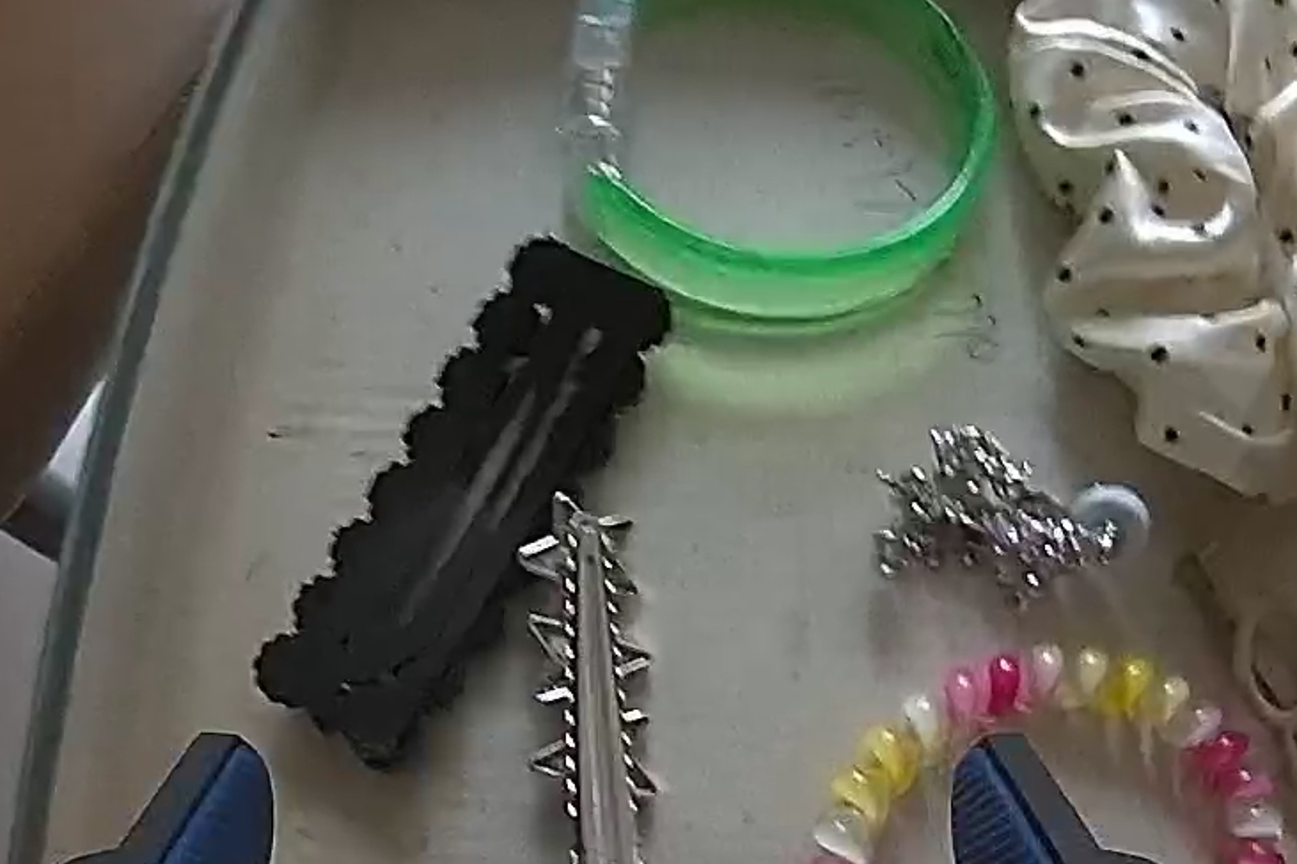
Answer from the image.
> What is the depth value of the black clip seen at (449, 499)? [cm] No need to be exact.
Roughly 16 centimeters.
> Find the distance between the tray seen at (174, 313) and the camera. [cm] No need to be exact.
Roughly 15 centimeters.
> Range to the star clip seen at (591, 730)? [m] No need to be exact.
Roughly 0.15 meters.
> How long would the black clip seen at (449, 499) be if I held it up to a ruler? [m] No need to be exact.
Roughly 0.08 meters.
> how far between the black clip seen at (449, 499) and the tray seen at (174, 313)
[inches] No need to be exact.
Roughly 2 inches.
